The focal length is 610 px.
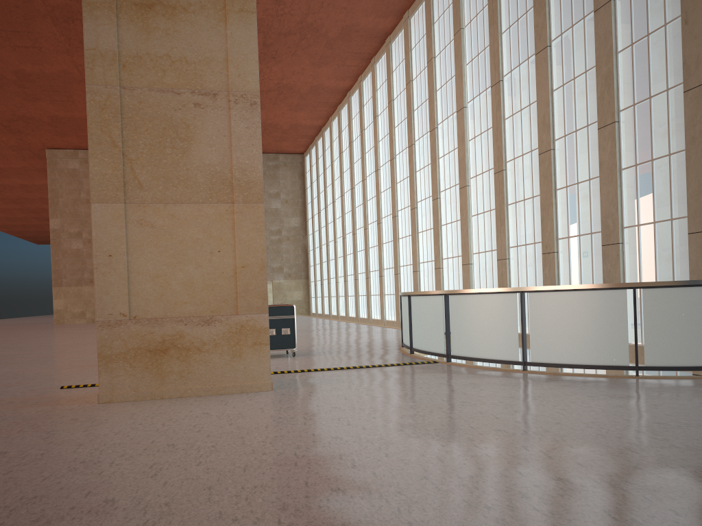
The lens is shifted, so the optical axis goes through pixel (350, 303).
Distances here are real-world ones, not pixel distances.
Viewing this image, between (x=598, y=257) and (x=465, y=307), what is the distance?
7.00 metres

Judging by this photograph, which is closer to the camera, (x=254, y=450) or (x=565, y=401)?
(x=254, y=450)

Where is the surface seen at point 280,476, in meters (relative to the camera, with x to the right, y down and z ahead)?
(-0.68, 1.68, 5.88)

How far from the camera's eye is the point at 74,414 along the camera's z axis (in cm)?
966

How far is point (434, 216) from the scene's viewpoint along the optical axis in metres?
30.8

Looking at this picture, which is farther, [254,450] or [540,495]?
[254,450]

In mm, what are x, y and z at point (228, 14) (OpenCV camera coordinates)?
(-2257, -5318, 11191)

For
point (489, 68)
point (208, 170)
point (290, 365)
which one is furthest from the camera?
point (489, 68)

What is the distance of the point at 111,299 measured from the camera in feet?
35.1

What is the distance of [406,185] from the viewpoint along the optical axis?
115ft

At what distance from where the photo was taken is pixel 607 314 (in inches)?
453

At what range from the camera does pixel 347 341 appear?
2298 cm

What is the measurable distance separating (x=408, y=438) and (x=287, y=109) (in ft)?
153

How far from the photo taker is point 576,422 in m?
7.70

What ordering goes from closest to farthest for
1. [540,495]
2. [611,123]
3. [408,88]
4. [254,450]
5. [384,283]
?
[540,495] → [254,450] → [611,123] → [408,88] → [384,283]

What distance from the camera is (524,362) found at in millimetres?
12614

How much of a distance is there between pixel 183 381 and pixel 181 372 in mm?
178

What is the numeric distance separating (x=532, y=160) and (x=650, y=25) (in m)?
6.42

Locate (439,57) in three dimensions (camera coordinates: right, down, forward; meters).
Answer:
(4.36, -12.07, 29.79)

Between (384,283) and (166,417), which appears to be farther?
(384,283)

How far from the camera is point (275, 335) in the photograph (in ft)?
57.7

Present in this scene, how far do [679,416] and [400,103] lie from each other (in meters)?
30.6

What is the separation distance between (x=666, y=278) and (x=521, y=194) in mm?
7952
